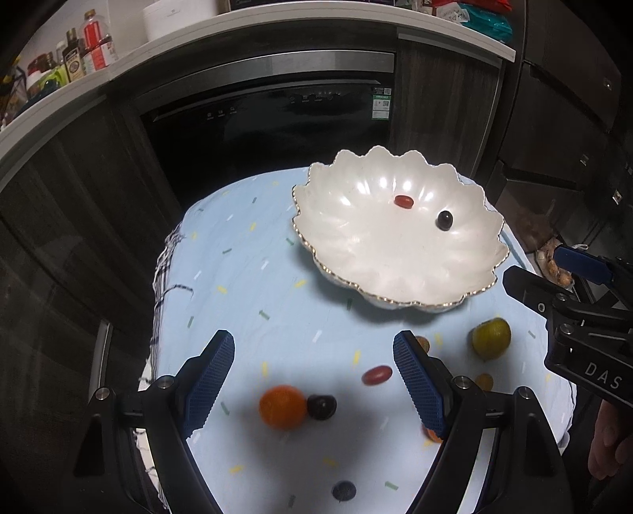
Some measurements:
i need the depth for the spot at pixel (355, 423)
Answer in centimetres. 19.8 centimetres
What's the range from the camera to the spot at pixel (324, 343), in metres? 0.249 metres
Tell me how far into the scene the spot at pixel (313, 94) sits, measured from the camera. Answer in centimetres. 42.8 centimetres
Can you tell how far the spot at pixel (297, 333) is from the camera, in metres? 0.257 metres
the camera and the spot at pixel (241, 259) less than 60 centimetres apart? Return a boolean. true
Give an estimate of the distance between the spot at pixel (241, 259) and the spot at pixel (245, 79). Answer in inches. 14.9 inches
